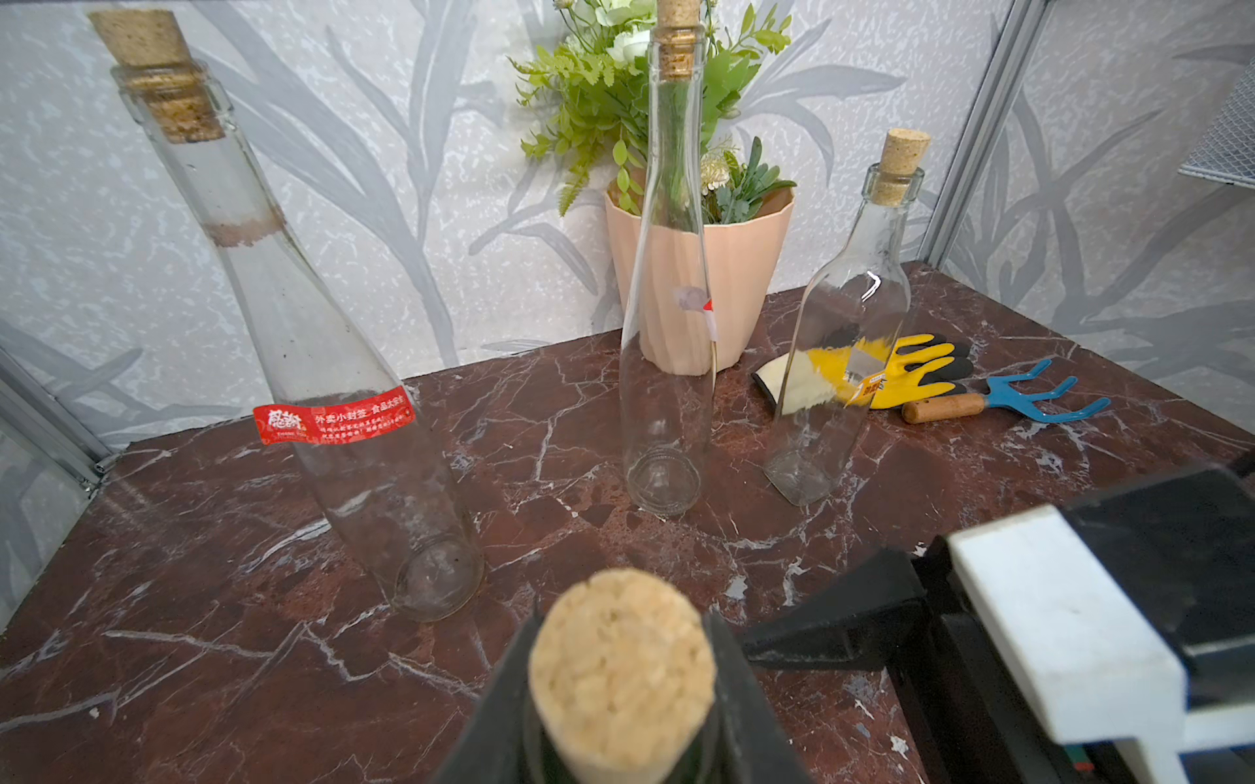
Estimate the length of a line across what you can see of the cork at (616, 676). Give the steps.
True size: about 2.7 cm
Edges: (529, 676), (714, 676)
Size in the image = 714 - 529 = 185 px
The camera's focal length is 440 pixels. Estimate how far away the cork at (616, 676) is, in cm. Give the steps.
Distance from the camera = focal length * true size / size in the image = 440 * 2.7 / 185 = 6.4 cm
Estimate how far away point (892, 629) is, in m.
0.162
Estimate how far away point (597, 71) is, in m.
0.335
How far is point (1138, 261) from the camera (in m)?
0.547
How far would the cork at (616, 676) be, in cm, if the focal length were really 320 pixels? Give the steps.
Distance from the camera = focal length * true size / size in the image = 320 * 2.7 / 185 = 4.7 cm
